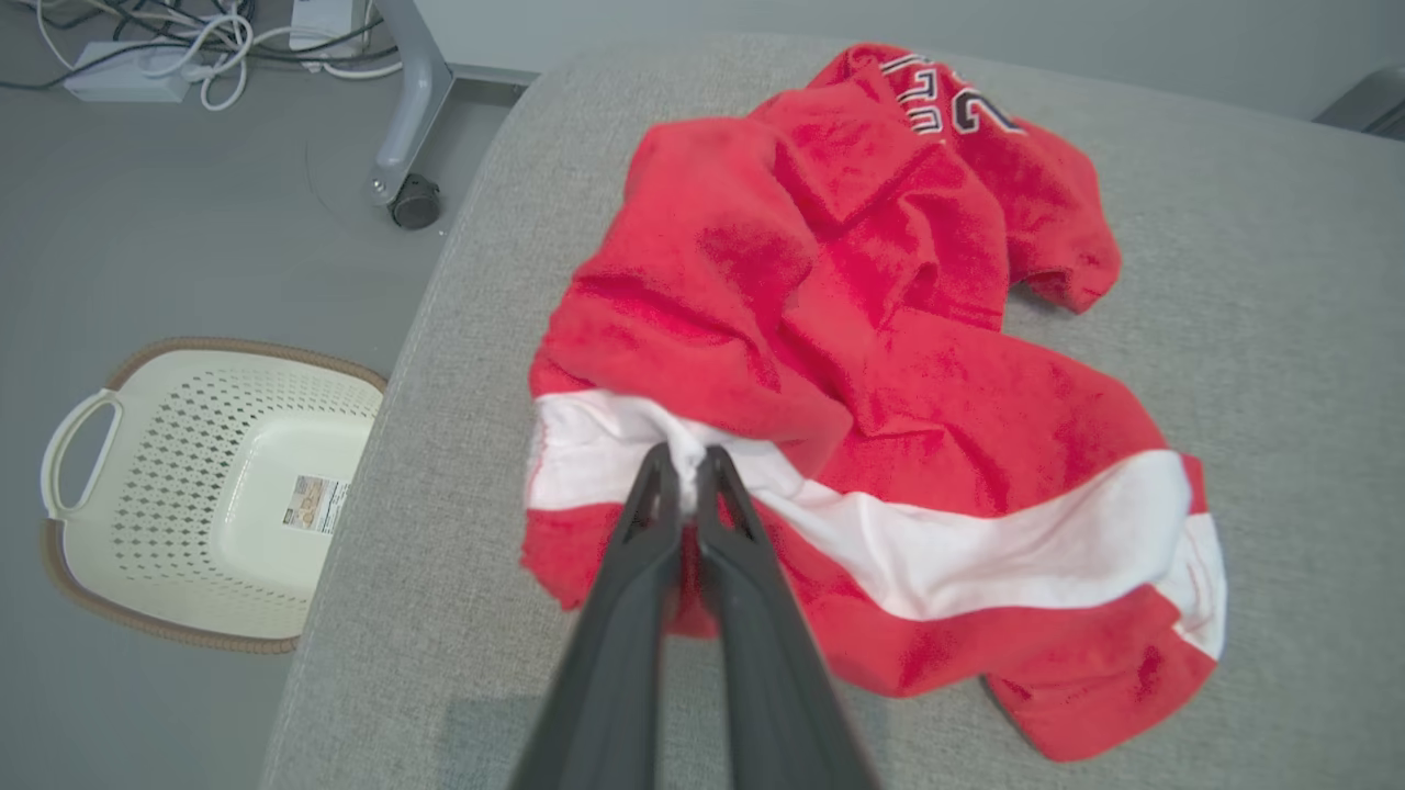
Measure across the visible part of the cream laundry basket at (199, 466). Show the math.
Actual size ≈ 24.5 cm
Edge pixels: (144, 629), (241, 344)
Size in pixels = sqrt((241 - 144)^2 + (629 - 344)^2) = 301 px
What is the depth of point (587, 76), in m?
0.28
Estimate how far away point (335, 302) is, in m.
0.67
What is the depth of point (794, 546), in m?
0.13
